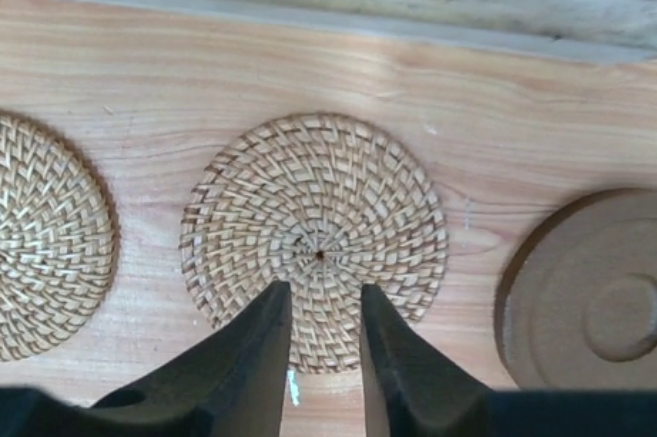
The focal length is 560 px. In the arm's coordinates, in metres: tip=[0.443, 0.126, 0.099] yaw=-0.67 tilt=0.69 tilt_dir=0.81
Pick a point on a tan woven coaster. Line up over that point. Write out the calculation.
Tan woven coaster: at (315, 201)
Going straight down, the gripper lands at: (317, 241)
Gap right in the image ≈ -0.001 m
Gap up in the image ≈ 0.016 m
Image right, in the arm's axes = (cos(yaw), sin(yaw)) = (cos(-0.67), sin(-0.67)) = (0.784, -0.621)
Image up, in the arm's axes = (-sin(yaw), cos(yaw)) = (0.621, 0.784)
Move = gap right × image right + gap up × image up = -0.001 × (0.784, -0.621) + 0.016 × (0.621, 0.784) = (0.009, 0.013) m
Goal = tip + move = (0.443, 0.126) + (0.009, 0.013) = (0.452, 0.139) m
Length of the move = √(0.009² + 0.013²) = 0.016 m
Lined up already (within 0.02 m)? 0.016 < 0.02, so yes
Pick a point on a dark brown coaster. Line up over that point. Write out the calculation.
Dark brown coaster: at (626, 293)
Going straight down, the gripper lands at: (317, 241)
Gap right in the image ≈ 0.132 m
Gap up in the image ≈ -0.025 m
Image right, in the arm's axes = (cos(yaw), sin(yaw)) = (cos(-0.67), sin(-0.67)) = (0.784, -0.621)
Image up, in the arm's axes = (-sin(yaw), cos(yaw)) = (0.621, 0.784)
Move = gap right × image right + gap up × image up = 0.132 × (0.784, -0.621) + (-0.025) × (0.621, 0.784) = (0.088, -0.102) m
Goal = tip + move = (0.443, 0.126) + (0.088, -0.102) = (0.531, 0.024) m
Length of the move = √(0.088² + (-0.102)²) = 0.135 m
Lined up already (within 0.02 m)? 0.135 ≥ 0.02, so no
